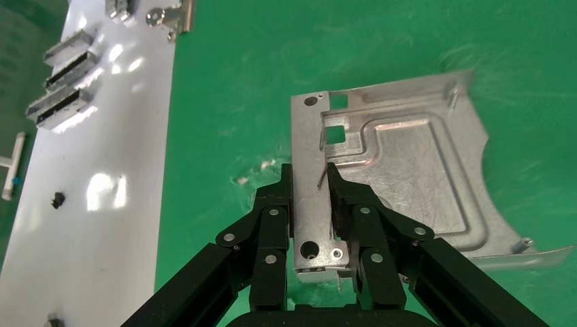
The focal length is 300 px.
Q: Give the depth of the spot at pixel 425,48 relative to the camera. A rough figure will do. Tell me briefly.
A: The spot at pixel 425,48 sits 20 cm from the camera.
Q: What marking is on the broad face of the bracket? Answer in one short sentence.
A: It has a raised and recessed outline pressed into it.
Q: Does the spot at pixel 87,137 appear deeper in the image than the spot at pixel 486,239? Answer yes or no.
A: Yes
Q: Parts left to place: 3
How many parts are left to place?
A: 3 parts
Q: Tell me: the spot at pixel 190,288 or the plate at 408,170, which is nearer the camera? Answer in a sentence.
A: Between the spot at pixel 190,288 and the plate at 408,170, the one that comes first in depth is the spot at pixel 190,288.
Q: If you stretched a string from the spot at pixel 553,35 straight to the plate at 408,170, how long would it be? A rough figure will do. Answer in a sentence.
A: The spot at pixel 553,35 and the plate at 408,170 are 12 cm apart.
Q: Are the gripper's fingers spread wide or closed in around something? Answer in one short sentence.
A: They are closed in around the edge of a part.
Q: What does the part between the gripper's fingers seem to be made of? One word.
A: Metal
